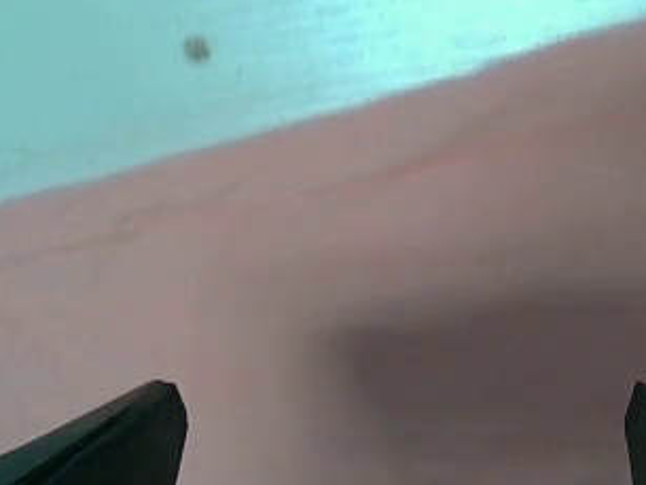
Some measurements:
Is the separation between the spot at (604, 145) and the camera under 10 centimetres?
no

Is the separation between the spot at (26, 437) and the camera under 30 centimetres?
yes

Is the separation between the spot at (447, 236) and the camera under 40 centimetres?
yes

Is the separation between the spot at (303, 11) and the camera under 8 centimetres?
no

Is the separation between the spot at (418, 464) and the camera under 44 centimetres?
yes

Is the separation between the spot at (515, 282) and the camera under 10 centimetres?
no

